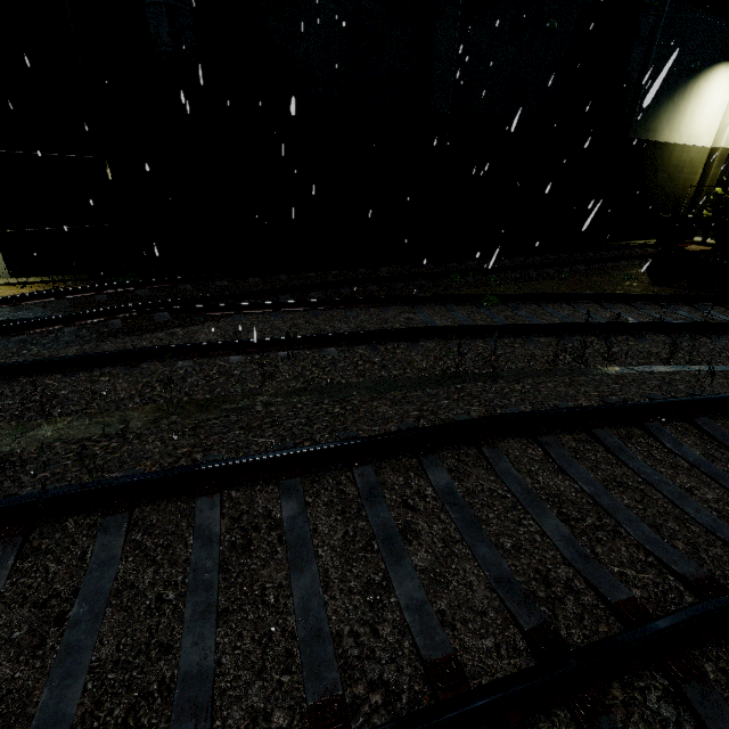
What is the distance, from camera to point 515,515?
3.10 meters

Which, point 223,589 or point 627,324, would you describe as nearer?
point 223,589

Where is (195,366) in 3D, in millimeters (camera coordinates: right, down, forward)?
(-2518, 25, 5426)

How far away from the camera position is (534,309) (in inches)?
334

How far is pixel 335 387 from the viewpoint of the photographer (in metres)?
5.25

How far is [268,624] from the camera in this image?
2.28 meters

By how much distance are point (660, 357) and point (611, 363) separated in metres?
1.05

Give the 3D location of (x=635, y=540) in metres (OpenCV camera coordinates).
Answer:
(2.15, 1.40, 2.90)

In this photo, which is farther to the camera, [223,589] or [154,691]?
[223,589]

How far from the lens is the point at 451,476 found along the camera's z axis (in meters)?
3.49

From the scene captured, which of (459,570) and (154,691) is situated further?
(459,570)

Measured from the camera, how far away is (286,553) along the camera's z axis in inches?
107

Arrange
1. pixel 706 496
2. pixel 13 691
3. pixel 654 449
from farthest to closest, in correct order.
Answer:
pixel 654 449 > pixel 706 496 > pixel 13 691

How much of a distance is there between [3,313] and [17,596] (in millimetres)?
7081

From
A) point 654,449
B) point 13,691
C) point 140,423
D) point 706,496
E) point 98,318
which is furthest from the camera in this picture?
point 98,318

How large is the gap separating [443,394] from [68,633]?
166 inches

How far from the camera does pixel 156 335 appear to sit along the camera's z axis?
6488 millimetres

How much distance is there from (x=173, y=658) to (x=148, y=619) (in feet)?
1.09

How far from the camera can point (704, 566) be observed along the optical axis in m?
2.70

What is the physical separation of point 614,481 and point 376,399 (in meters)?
2.72

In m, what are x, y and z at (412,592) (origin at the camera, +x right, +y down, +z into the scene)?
(0.33, 1.54, 2.46)

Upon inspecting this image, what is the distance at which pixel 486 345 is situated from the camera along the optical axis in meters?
6.43

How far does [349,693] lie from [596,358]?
6187mm
